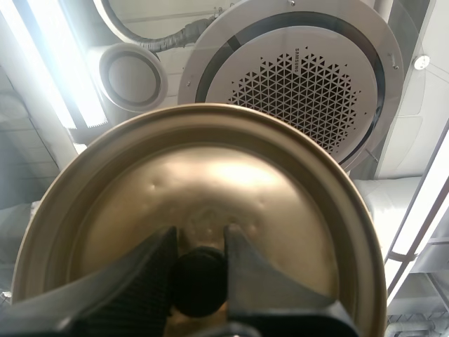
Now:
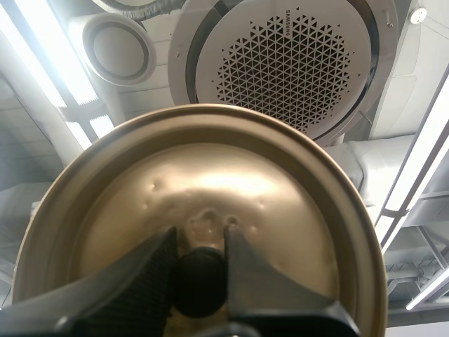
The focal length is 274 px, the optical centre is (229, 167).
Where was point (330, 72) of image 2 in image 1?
[337, 109]
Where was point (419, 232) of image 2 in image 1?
[429, 280]
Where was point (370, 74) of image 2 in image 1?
[376, 113]
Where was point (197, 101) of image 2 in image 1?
hidden
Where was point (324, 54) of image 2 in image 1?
[331, 91]
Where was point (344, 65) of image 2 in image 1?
[350, 103]
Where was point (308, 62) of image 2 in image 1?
[315, 98]
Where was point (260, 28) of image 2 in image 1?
[270, 64]
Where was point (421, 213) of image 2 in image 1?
[431, 259]
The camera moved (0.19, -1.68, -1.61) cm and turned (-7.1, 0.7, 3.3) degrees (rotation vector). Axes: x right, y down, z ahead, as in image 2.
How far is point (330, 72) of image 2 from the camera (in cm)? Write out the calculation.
Match in image 1: (337, 109)
Lens distortion: small
With the camera's turn undone = (337, 109) rotated by (7.1, -0.7, -3.3) degrees = (332, 66)
Disparity in y = 66 - 72 = -6 px, too small to triangulate
Depth: about 116.3 cm
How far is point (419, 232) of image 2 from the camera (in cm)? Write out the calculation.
Match in image 1: (429, 280)
Lens distortion: small
With the camera's turn undone = (429, 280) rotated by (7.1, -0.7, -3.3) degrees = (421, 230)
Disparity in x = 421 - 419 = 2 px, too small to triangulate
Depth: about 362.1 cm
